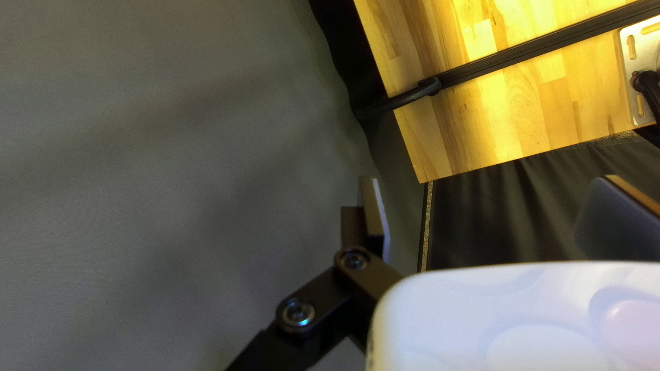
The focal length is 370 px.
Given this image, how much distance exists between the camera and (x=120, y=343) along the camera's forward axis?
0.787 feet

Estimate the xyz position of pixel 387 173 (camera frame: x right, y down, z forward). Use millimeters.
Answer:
(106, -31, 665)

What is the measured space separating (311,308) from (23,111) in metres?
0.26

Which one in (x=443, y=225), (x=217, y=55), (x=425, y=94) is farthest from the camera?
(x=443, y=225)

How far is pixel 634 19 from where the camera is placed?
1.450 ft

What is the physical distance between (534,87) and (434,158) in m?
0.17

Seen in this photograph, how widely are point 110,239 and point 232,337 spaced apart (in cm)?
12.6

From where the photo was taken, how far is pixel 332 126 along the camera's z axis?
1.894 ft

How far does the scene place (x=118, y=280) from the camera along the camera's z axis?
0.25 metres

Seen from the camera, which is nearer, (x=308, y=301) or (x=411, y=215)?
(x=308, y=301)

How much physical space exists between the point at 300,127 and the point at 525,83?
0.32 m

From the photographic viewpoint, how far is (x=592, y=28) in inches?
17.92

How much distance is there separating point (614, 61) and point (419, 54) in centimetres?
24.6

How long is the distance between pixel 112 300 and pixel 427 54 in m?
0.48

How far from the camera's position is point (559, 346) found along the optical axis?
0.205ft

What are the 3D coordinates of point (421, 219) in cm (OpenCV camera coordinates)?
(17.0, 5.4, 68.0)

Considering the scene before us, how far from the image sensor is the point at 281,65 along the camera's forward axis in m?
0.52

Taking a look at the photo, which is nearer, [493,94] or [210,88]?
[210,88]

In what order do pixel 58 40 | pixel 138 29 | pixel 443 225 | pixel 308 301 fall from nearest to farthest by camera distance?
pixel 308 301, pixel 58 40, pixel 138 29, pixel 443 225

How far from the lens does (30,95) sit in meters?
0.24

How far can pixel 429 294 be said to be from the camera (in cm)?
7.3

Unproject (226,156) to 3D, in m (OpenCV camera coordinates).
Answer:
(-0.106, -0.035, 0.373)

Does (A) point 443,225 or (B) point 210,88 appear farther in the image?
(A) point 443,225
